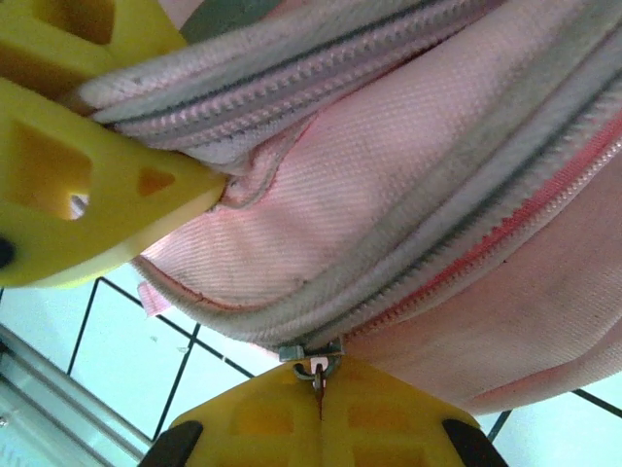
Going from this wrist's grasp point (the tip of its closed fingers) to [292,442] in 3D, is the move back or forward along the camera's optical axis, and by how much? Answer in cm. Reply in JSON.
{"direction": "back", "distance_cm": 3.5}

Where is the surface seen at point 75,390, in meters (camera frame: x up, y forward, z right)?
(-0.132, 0.329, -0.204)

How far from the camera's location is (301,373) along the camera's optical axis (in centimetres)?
8.0

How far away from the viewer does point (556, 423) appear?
20.9 cm

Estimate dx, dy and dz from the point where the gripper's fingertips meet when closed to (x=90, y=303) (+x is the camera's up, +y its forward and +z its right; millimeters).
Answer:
(-20, 222, -184)

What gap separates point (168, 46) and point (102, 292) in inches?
11.59

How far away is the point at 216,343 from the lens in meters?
0.28

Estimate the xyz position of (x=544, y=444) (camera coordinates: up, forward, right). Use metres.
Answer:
(-0.115, 0.212, 0.130)

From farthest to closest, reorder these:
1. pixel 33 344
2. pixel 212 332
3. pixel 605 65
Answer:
pixel 33 344 → pixel 212 332 → pixel 605 65

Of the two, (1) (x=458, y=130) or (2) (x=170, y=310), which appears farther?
(2) (x=170, y=310)

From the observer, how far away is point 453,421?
62mm

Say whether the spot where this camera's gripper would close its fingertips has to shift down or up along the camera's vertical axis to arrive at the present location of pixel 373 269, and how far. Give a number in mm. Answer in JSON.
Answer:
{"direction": "up", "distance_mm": 28}

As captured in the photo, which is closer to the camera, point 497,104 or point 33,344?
point 497,104

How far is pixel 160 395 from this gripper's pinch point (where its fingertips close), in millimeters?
254

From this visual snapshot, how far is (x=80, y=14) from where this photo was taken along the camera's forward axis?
2.37 inches

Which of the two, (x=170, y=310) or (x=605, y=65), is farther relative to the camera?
(x=170, y=310)

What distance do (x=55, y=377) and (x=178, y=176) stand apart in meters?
0.36

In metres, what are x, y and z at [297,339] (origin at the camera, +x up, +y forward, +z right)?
(-0.021, 0.079, -0.003)

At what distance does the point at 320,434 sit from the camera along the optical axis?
60 mm

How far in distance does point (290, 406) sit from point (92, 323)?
307mm

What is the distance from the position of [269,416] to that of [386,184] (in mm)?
48

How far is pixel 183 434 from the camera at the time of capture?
6.0 centimetres

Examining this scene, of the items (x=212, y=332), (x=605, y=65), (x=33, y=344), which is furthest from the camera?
(x=33, y=344)

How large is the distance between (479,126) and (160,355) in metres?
0.29

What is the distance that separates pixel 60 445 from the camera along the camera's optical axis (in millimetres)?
342

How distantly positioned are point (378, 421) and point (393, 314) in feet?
0.07

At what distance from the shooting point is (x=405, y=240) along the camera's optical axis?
0.226ft
